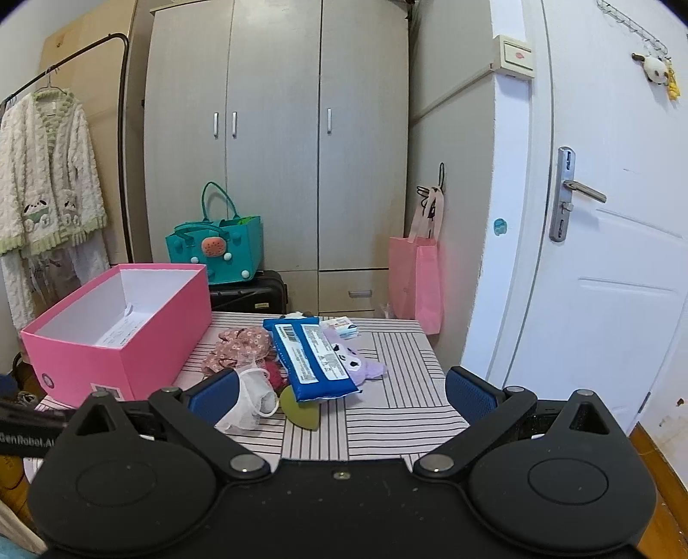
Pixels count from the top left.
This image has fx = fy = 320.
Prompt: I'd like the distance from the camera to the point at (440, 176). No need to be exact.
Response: 89cm

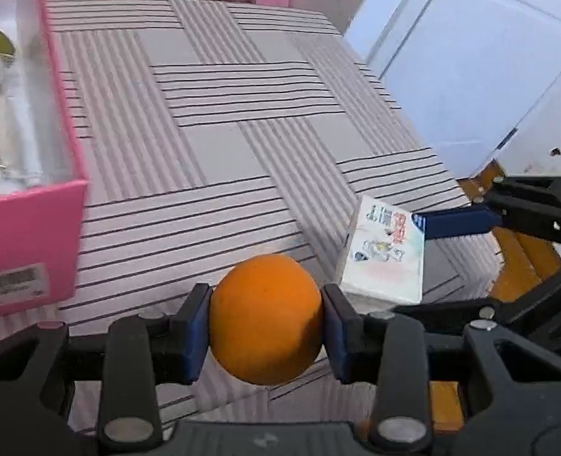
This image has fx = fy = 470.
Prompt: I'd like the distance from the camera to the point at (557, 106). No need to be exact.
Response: 133cm

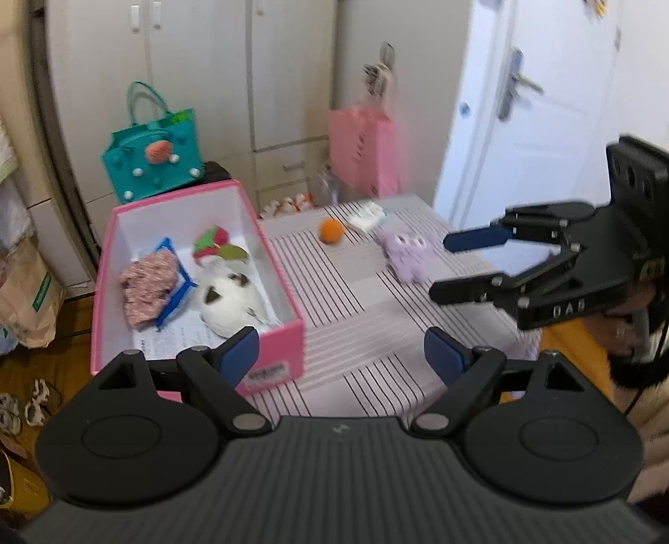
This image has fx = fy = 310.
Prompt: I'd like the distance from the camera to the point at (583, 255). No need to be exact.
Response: 15cm

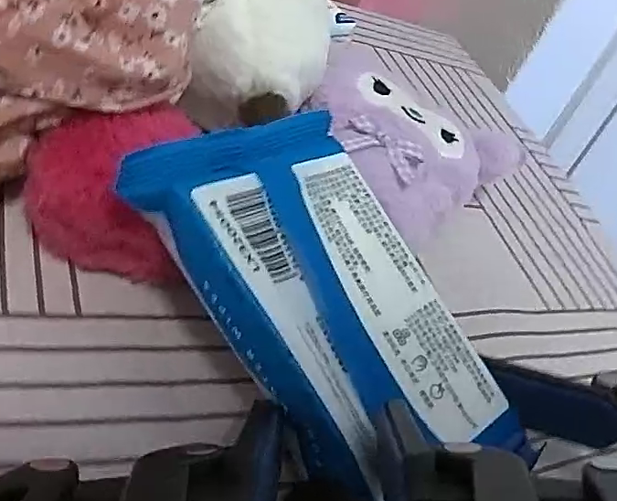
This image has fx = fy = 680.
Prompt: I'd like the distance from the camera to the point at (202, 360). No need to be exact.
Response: 18cm

